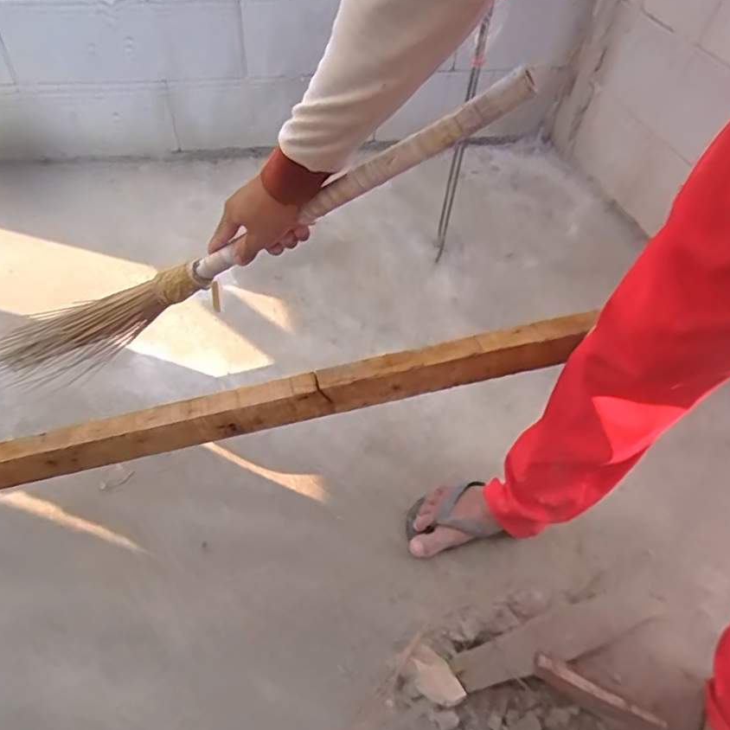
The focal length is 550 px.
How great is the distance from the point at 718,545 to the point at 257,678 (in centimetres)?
77.0

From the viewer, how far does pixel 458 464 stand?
3.347 feet

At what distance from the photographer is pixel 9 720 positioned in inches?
26.58

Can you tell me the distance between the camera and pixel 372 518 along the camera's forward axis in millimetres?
915

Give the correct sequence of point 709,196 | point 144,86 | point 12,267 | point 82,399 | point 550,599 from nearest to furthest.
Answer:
point 709,196 → point 550,599 → point 82,399 → point 12,267 → point 144,86

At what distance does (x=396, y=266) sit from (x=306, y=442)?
0.64 m

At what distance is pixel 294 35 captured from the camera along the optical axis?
146.9 centimetres

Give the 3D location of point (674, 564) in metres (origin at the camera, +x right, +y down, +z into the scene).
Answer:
(0.500, 0.325, 0.903)

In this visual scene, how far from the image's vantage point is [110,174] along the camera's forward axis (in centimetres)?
154.1

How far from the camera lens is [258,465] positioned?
0.95m

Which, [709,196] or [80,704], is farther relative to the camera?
[80,704]

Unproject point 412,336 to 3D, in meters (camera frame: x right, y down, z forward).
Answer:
(0.101, -0.060, 1.207)

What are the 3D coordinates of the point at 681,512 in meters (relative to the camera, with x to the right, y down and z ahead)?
(0.552, 0.259, 0.976)

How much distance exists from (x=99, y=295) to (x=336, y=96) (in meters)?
1.03

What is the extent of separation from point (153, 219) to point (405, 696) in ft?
4.35

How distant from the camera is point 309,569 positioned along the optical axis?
2.817 ft

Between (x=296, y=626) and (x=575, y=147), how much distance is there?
151.8cm

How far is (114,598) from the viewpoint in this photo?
796 mm

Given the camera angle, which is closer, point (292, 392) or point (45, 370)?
point (292, 392)

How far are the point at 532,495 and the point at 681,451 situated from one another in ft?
1.42

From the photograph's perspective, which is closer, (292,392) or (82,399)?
(292,392)

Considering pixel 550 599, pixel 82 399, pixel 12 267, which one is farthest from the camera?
pixel 12 267

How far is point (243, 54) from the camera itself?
1464 mm
